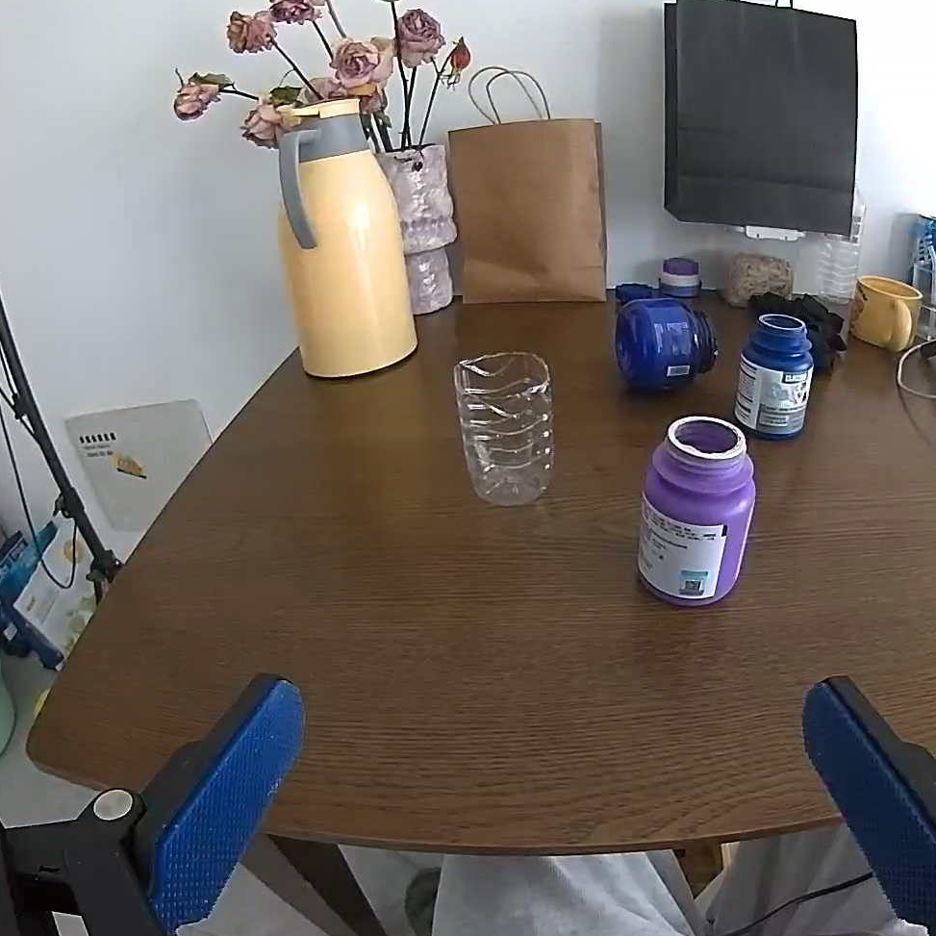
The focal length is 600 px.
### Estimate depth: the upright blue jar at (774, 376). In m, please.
0.436 m or so.

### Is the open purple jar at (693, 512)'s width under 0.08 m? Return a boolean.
true

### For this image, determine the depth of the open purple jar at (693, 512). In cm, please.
Approximately 29.2 cm.

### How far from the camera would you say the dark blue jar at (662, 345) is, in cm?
50.5 cm.

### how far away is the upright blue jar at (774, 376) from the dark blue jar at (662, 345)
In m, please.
The distance is about 0.112 m.

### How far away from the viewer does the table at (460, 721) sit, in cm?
26.8 cm, roughly.

